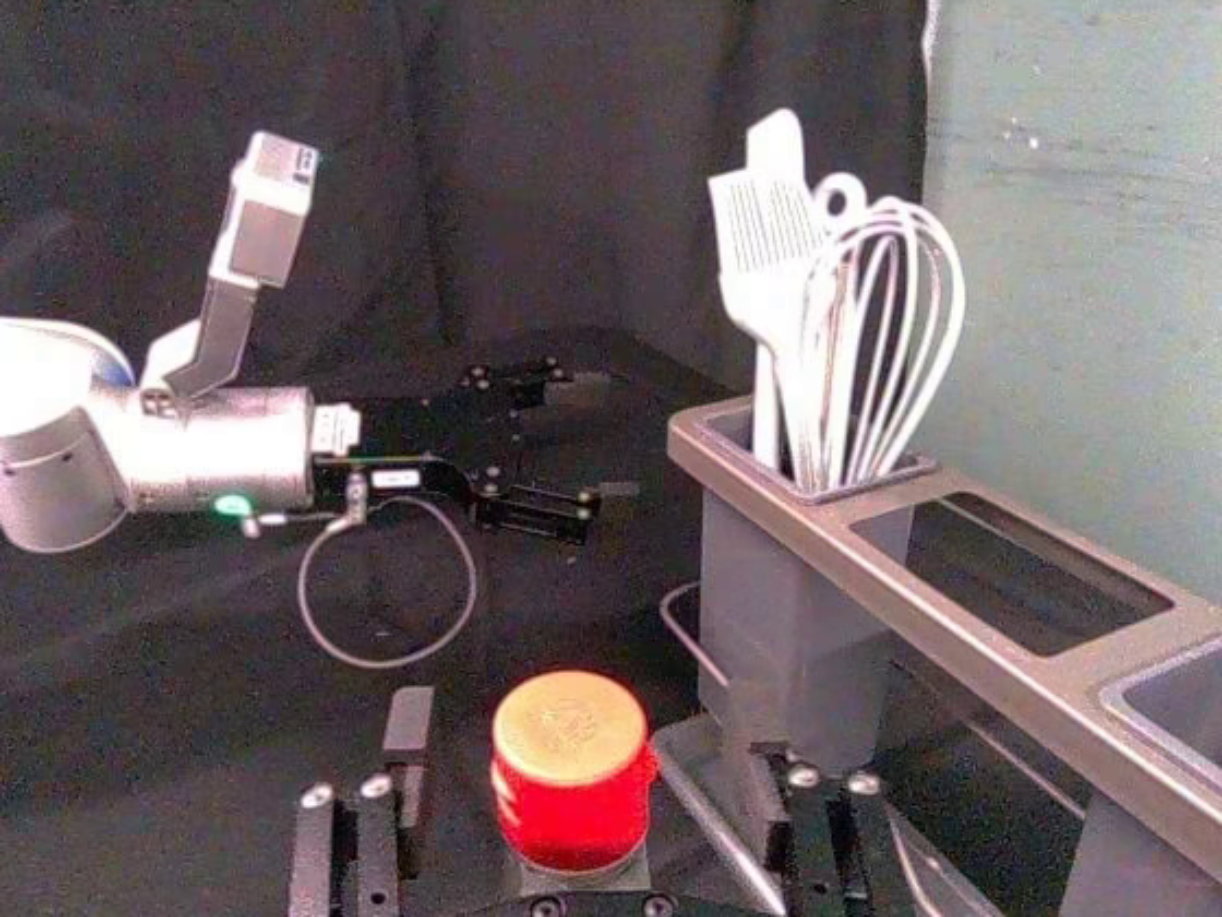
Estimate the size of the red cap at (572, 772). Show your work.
Real size ≈ 3.0 cm
Edges: (492, 772), (655, 772)
Size in pixels = 655 - 492 = 163 px
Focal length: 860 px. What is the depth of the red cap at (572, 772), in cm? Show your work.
Distance from the camera = focal length · real size / size in pixels = 860 · 3.0 / 163 = 15.8 cm
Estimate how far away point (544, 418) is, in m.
0.701
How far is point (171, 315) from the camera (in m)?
0.761
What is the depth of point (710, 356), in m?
0.954
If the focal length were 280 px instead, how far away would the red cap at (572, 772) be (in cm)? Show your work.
Distance from the camera = focal length · real size / size in pixels = 280 · 3.0 / 163 = 5.2 cm
